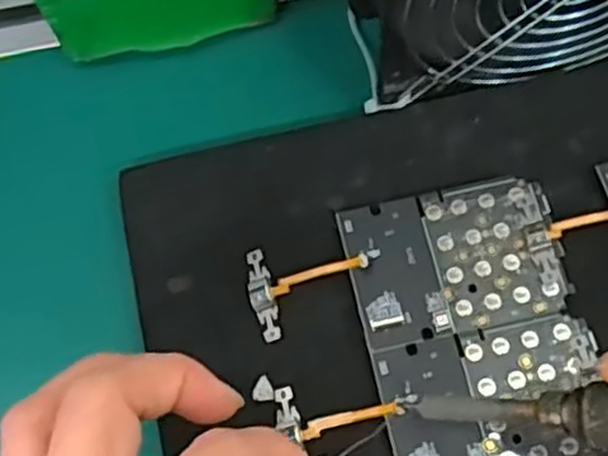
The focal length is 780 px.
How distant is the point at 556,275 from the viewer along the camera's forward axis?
11.32 inches

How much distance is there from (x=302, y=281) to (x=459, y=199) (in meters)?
0.069

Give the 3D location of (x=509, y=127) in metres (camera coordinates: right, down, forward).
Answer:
(0.085, -0.041, 0.318)

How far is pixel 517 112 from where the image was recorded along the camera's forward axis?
1.052 ft

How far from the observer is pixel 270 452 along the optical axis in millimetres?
208

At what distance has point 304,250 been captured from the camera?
0.299m

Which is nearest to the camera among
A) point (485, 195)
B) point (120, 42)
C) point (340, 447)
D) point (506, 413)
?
point (506, 413)

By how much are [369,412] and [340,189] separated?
8.7 cm

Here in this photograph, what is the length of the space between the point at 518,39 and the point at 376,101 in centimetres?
6.2

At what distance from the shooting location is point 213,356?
0.289 meters

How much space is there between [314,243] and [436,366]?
0.213ft

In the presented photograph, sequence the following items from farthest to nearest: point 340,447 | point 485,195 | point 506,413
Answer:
1. point 485,195
2. point 340,447
3. point 506,413

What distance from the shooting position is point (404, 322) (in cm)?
28.7

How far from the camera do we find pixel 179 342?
29.1cm

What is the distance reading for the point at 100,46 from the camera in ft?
1.088

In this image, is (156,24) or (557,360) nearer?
(557,360)

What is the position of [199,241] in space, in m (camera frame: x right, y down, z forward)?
(-0.040, 0.005, 0.304)

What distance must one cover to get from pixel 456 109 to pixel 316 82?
0.065 metres

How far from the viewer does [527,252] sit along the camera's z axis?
0.291m

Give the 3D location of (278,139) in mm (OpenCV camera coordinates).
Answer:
(-10, -35, 313)

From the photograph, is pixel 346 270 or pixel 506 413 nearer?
pixel 506 413

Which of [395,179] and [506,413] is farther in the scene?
[395,179]

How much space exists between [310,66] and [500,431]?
0.174m
